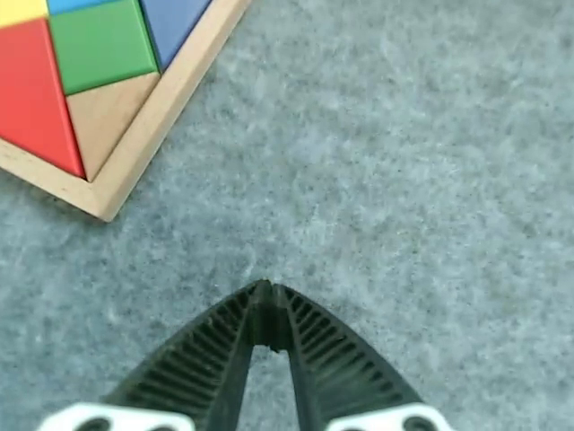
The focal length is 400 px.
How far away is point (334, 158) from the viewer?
0.509 feet

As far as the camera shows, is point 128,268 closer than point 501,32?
Yes

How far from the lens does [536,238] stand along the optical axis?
0.493 ft

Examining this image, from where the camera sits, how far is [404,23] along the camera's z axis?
0.560 feet

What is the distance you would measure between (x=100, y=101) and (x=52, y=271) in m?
0.06

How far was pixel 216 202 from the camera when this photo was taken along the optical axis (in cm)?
14.9

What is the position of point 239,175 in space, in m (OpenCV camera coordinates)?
(-0.022, -0.015, 0.152)

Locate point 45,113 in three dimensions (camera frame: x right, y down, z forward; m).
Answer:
(-0.091, -0.037, 0.146)

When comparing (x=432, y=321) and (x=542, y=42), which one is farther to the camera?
(x=542, y=42)

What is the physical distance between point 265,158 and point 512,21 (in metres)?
0.12

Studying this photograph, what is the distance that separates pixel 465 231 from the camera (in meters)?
0.15

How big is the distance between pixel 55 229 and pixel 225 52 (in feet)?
0.31

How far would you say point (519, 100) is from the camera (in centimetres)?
16.4

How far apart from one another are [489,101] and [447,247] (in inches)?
2.49

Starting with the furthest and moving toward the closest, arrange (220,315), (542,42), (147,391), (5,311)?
(542,42), (5,311), (220,315), (147,391)

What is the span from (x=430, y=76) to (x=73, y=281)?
0.15 meters

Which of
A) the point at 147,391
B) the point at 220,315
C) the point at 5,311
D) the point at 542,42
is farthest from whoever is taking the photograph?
the point at 542,42

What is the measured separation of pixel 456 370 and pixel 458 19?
0.462 feet

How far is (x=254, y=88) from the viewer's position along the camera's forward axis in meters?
0.16

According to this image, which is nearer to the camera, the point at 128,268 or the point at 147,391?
the point at 147,391

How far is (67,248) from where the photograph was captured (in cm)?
14.3

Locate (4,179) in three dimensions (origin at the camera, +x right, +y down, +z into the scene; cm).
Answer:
(-10.7, -1.3, 14.8)

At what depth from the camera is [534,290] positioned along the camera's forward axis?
5.74 inches
